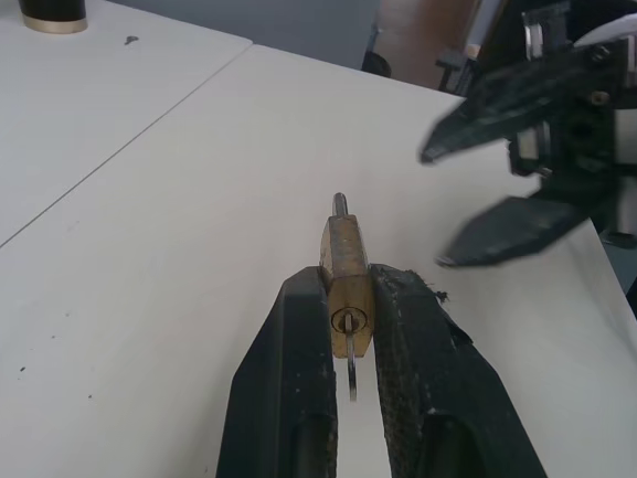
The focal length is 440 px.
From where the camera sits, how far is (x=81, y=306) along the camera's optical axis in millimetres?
220

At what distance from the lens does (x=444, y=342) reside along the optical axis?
6.8cm

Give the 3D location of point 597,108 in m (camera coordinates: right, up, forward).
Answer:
(0.096, 0.045, 0.150)

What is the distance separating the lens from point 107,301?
224 millimetres

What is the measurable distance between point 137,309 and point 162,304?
0.043ft

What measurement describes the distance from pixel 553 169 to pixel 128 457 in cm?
20.2

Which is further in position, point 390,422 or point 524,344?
point 524,344

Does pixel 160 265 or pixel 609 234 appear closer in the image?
pixel 609 234

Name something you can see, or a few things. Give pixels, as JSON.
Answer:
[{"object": "brownish floor", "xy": [431, 30]}]

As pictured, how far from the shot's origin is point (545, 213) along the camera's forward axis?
0.155 metres

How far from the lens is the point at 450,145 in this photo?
0.162 meters

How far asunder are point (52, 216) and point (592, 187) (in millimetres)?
285

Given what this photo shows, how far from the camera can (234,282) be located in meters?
0.252

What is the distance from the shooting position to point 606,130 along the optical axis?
151mm

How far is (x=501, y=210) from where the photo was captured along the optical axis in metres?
0.163

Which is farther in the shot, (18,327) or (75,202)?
(75,202)

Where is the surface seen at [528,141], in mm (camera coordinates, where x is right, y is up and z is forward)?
(81, 38, 169)

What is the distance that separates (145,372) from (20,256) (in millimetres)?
107
